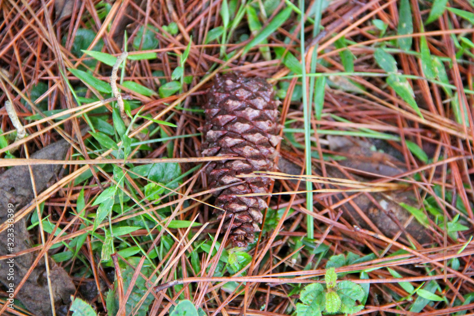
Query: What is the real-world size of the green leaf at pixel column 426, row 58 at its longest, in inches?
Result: It's 1.1 inches long.
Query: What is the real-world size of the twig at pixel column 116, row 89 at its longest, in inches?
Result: It's 1.2 inches long.
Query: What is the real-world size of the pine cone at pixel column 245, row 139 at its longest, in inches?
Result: It's 3.2 inches long.
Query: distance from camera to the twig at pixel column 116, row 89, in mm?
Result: The camera is 153 millimetres from the twig at pixel column 116, row 89.
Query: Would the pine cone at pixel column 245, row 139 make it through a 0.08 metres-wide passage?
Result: yes
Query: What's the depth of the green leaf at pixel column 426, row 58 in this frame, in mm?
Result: Close to 191 millimetres.
